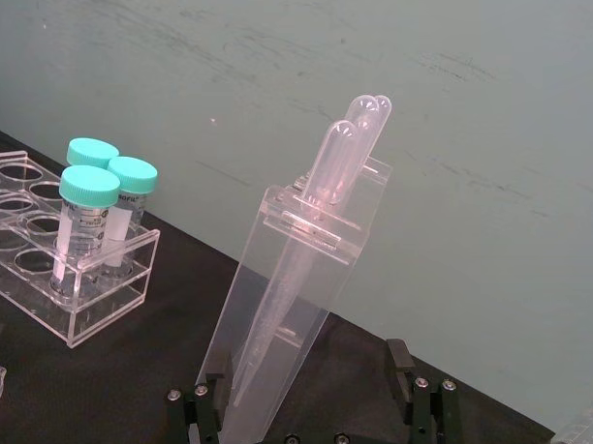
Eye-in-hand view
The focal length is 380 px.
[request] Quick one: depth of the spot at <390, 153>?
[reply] The depth is 620 mm.
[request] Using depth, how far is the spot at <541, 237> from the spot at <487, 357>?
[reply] It's about 245 mm.
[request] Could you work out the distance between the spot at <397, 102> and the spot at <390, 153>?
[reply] Just about 80 mm.
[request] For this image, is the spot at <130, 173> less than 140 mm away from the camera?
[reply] No.
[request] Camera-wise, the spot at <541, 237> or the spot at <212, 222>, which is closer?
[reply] the spot at <541, 237>
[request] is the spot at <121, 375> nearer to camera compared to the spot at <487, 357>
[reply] Yes.
